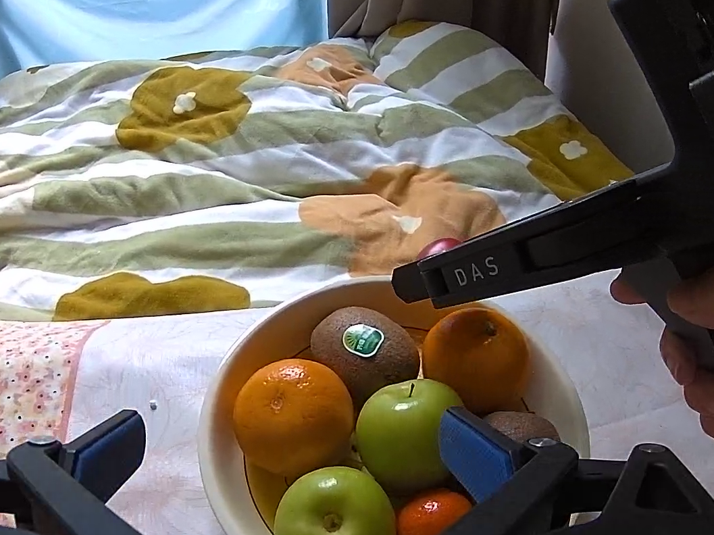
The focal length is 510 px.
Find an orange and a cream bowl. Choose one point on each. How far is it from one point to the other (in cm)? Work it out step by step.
Orange: pixel (293, 419), depth ≈ 22.6 cm
Cream bowl: pixel (244, 495), depth ≈ 23.6 cm
Difference across the image ≈ 4.9 cm
Depth difference = 23.6 − 22.6 = 1.0 cm
Distance = √(difference across the image² + depth difference²) = √(4.9² + 1.0²) = 5.0 cm
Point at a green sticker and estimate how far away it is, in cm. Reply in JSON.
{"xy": [361, 340], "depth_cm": 26.2}
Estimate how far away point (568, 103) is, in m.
1.115
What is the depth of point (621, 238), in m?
0.122
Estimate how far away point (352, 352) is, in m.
0.260
